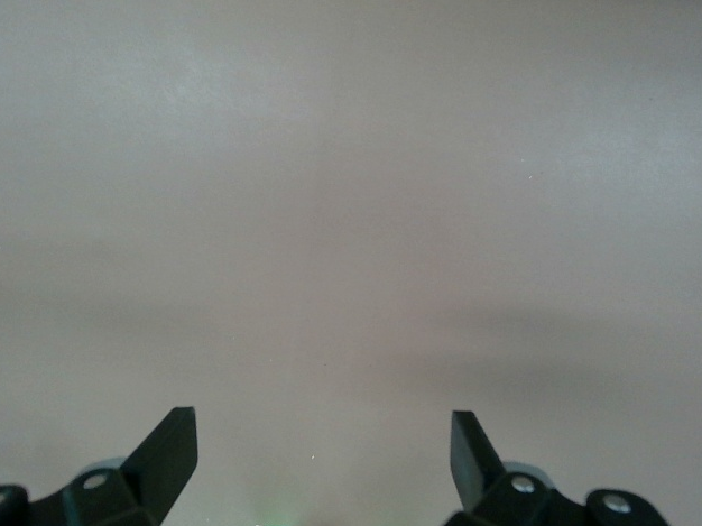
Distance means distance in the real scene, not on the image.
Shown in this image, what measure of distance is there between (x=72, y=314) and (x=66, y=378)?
9.8 cm

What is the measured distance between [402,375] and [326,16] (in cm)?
46.3

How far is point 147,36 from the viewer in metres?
0.523

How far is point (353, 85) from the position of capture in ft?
1.715

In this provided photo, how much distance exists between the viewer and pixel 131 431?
24.73 inches

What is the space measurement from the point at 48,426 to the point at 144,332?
21.5cm

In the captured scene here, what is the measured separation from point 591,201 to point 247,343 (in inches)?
19.05

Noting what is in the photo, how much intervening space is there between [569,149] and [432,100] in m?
0.179

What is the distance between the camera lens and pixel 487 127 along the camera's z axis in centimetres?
52.5

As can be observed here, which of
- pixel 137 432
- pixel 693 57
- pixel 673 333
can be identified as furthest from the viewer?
pixel 137 432

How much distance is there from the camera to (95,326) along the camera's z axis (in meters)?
0.599

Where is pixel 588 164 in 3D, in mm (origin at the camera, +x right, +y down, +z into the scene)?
(292, -122, 528)

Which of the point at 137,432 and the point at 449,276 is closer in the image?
the point at 449,276

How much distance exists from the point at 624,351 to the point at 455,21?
18.65 inches

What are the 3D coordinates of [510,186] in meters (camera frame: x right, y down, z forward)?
(0.199, -0.095, 0.537)

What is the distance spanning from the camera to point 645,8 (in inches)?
19.34

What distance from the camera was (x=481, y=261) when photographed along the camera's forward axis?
55.7 cm

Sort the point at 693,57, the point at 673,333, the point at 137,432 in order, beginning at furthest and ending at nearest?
the point at 137,432 > the point at 673,333 > the point at 693,57

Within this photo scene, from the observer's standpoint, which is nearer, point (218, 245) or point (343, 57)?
point (343, 57)

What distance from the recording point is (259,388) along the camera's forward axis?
60.6cm

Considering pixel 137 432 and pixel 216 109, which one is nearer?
pixel 216 109

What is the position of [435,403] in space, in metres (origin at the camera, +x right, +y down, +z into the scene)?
(0.117, 0.194, 0.598)

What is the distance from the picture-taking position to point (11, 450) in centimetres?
64.3
